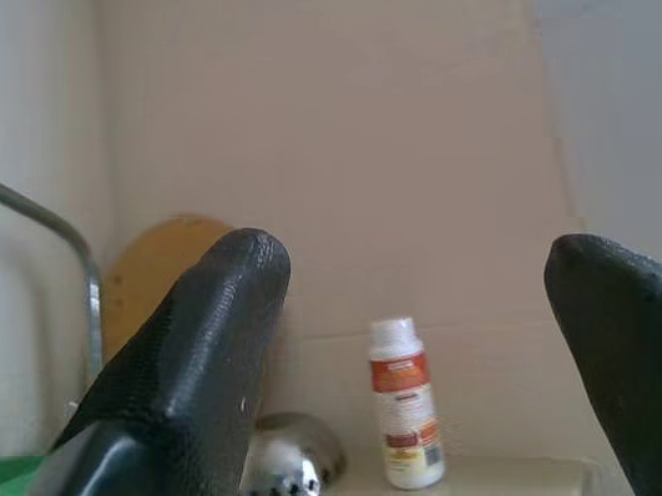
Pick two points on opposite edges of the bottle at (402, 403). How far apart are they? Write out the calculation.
Actual span ~ 4.9 cm
Opposite edges: (375, 408), (433, 399)
Span in pixels = sqrt((433 - 375)**2 + (408 - 399)**2) = 59 px
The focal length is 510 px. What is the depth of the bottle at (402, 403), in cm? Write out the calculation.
Distance from the camera = focal length * actual span / span in pixels = 510 * 4.9 / 59 = 42.4 cm
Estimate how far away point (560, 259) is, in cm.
9.8
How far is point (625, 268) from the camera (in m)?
0.08
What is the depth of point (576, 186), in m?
0.42
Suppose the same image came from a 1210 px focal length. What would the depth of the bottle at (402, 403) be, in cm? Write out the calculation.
Distance from the camera = focal length * actual span / span in pixels = 1210 * 4.9 / 59 = 100.5 cm
